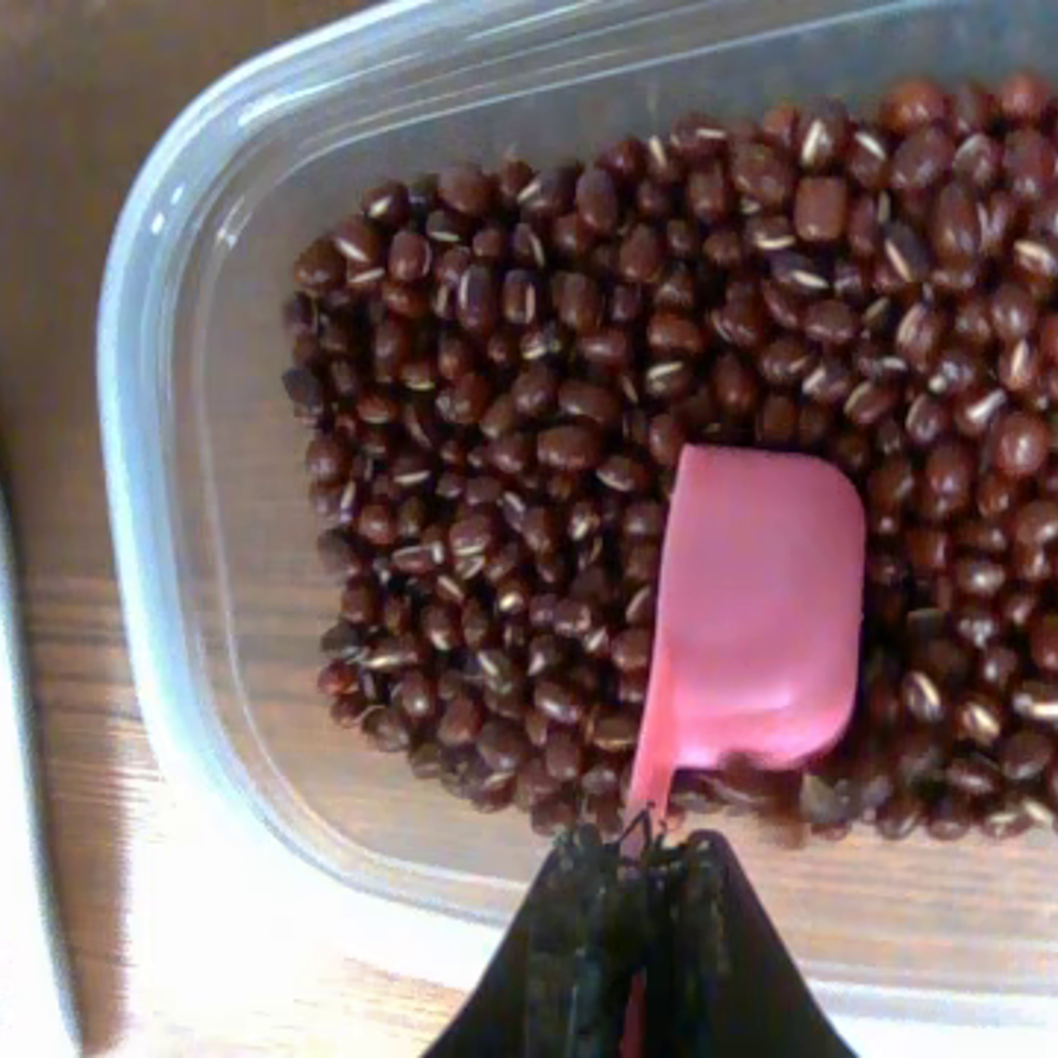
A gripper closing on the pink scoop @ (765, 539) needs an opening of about 2.4cm.
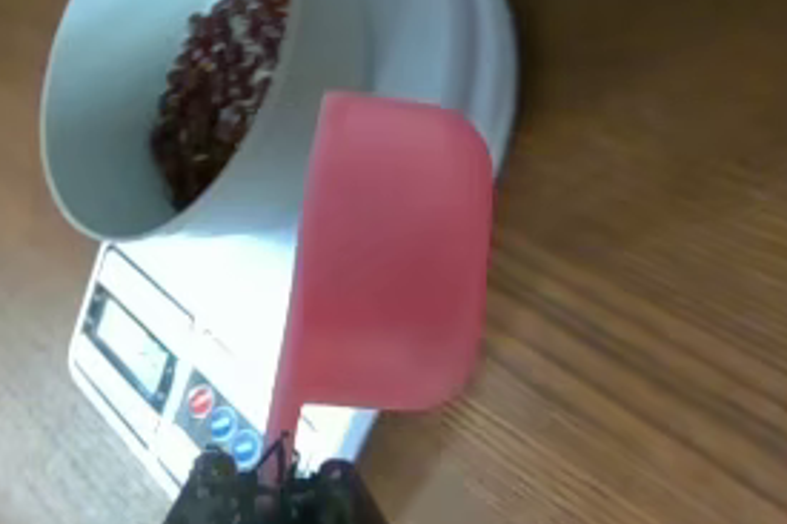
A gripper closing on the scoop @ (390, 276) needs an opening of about 2.3cm.
